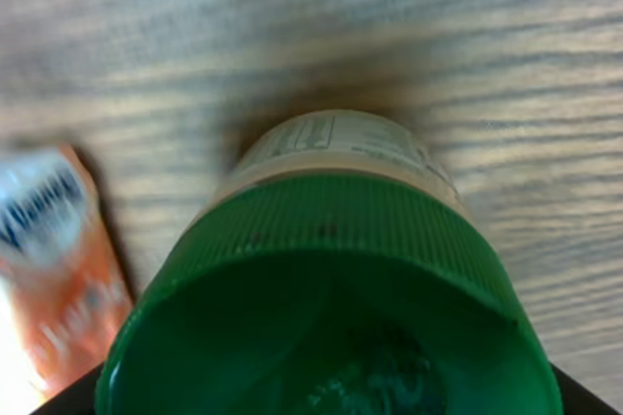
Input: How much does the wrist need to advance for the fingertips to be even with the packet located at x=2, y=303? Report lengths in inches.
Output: Still 0.4 in.
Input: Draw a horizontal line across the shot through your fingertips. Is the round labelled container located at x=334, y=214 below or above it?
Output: The round labelled container located at x=334, y=214 appears above the fingertips in the shot.
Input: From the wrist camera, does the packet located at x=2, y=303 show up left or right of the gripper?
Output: My answer: left.
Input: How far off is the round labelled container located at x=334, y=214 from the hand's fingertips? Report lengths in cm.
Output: 4.4 cm from the fingertips.
